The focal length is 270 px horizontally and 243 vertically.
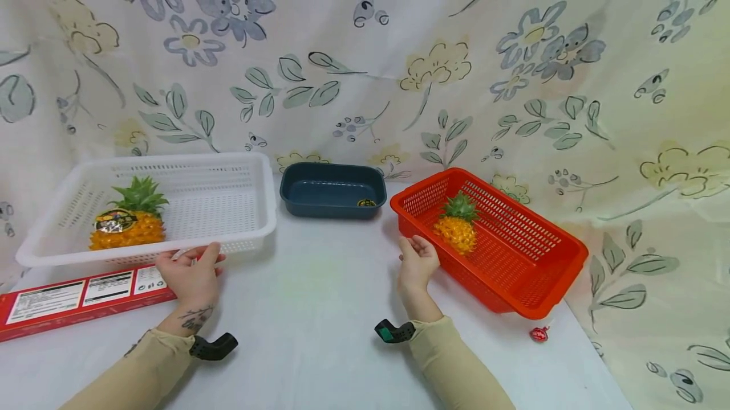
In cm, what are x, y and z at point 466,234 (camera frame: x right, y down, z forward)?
(20.1, 6.6, 53.4)

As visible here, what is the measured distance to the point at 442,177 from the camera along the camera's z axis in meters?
0.652

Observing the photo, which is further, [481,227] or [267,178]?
[481,227]

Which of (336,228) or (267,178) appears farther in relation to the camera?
(336,228)

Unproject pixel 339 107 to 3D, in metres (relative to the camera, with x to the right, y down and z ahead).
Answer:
(-0.054, -0.225, 0.553)

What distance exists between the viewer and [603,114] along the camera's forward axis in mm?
501

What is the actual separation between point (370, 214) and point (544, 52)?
506 mm

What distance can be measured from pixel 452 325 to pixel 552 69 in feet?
1.939

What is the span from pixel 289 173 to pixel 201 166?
20.0cm

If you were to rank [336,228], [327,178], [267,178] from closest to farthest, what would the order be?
[267,178]
[336,228]
[327,178]

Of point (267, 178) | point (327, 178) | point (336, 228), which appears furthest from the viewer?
point (327, 178)

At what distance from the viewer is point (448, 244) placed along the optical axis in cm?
53.0

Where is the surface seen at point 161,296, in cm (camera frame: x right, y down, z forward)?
(-33.6, 16.7, 43.8)

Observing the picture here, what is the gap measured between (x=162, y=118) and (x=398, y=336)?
64.8 centimetres

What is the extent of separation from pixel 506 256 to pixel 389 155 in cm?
38.9

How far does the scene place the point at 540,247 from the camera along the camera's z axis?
600 millimetres

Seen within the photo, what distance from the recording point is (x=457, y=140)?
2.146 ft

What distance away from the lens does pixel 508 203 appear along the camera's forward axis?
0.620 metres

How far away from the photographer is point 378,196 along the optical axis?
0.700 metres

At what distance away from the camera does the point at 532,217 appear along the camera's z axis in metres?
0.592

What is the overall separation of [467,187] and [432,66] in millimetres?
326

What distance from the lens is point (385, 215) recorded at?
2.193 feet
